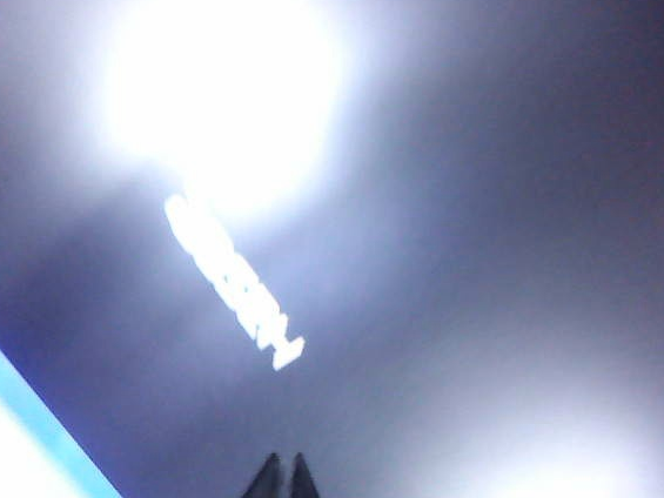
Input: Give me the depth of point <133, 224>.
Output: about 5.8 inches
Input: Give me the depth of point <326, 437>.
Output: about 6.1 inches
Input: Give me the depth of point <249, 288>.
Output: about 5.8 inches
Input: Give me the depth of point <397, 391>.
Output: about 5.8 inches
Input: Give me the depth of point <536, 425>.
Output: about 5.7 inches
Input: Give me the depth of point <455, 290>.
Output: about 5.5 inches
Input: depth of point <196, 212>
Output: about 5.6 inches
